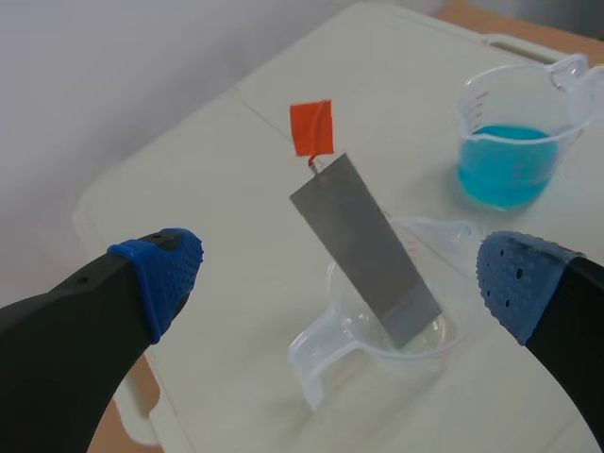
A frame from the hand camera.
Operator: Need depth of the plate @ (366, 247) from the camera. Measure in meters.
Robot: 0.239
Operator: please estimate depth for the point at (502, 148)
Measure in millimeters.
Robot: 269
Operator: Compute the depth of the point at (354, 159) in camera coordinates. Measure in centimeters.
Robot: 39.9
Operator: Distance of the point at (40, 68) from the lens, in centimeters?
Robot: 48.7
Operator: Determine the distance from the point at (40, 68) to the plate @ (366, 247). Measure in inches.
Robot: 20.3
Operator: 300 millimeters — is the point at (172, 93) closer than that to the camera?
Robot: Nope
